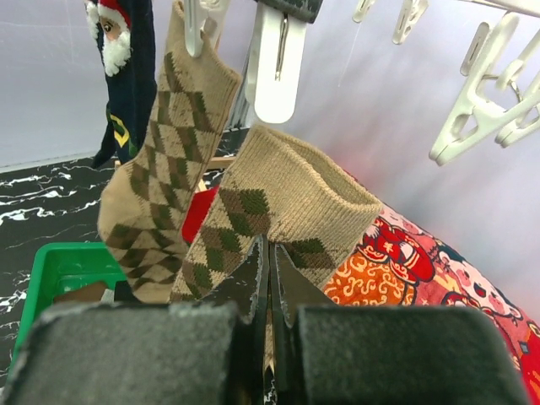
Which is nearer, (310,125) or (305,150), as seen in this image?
(305,150)

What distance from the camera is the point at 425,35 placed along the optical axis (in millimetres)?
522

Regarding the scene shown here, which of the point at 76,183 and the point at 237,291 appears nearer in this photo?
the point at 237,291

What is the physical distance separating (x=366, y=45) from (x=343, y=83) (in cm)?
8.0

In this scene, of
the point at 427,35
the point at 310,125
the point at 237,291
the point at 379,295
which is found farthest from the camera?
the point at 310,125

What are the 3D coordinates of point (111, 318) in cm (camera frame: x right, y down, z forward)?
(-1.6, 1.1, 3.3)

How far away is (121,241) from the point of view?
0.803 feet

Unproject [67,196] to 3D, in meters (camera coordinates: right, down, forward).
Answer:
(-0.349, -0.017, 0.555)

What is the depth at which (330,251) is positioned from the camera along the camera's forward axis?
0.439 ft

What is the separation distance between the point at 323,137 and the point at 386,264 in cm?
36.4

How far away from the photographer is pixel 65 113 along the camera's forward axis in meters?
0.588

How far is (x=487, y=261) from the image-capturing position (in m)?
0.556

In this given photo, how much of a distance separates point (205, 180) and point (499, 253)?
54.9cm

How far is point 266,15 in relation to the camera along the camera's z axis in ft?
0.333

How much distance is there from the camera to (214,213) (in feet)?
0.502

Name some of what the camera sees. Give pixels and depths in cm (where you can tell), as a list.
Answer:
- white clip (274, 72): 11.1 cm
- navy sock (131, 80)
- loose argyle sock (291, 198): 13.3 cm

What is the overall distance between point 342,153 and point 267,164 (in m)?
0.591

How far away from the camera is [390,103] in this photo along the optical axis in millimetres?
595
